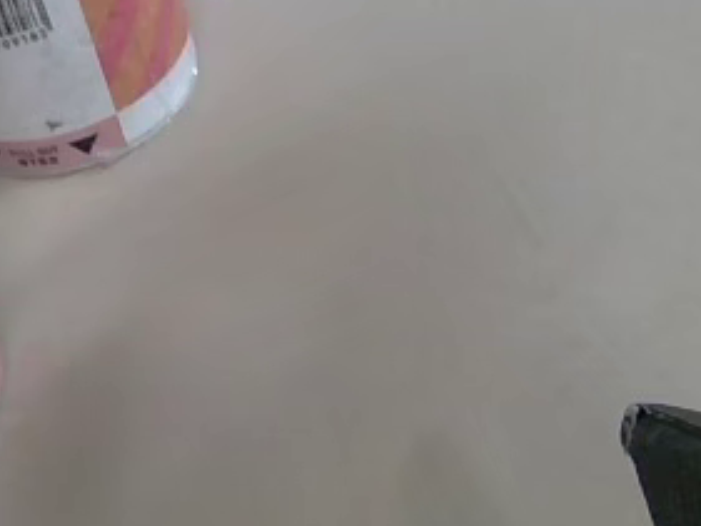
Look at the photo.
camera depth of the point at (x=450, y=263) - 19.1cm
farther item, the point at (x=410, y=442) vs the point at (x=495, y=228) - The point at (x=495, y=228)
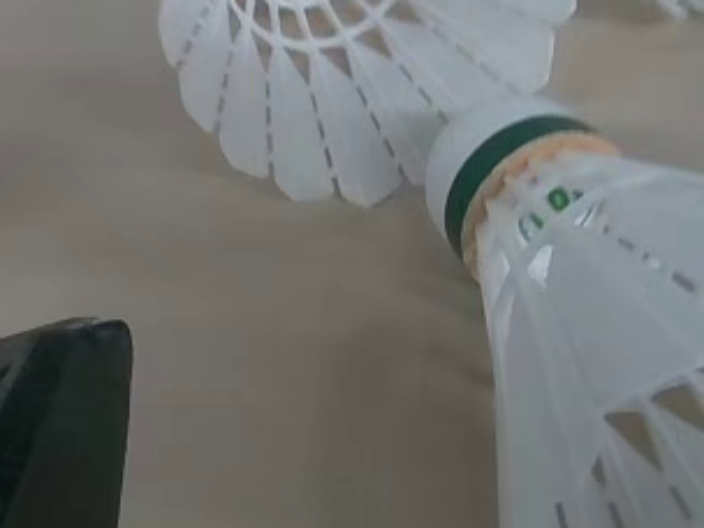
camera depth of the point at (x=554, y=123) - 13.3cm
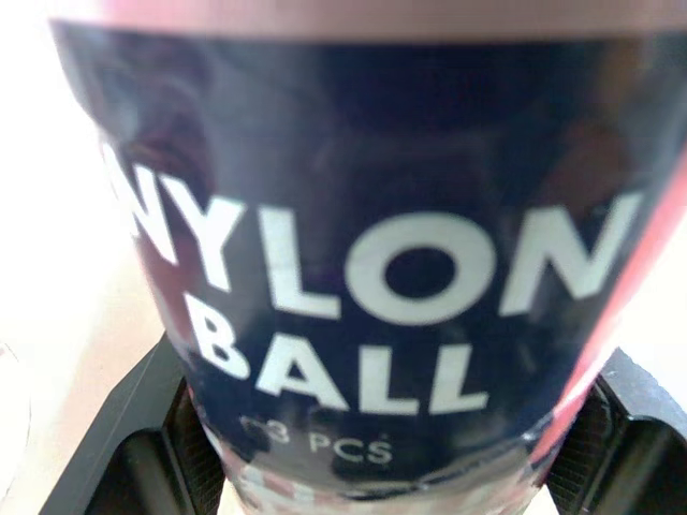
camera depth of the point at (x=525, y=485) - 6.2cm
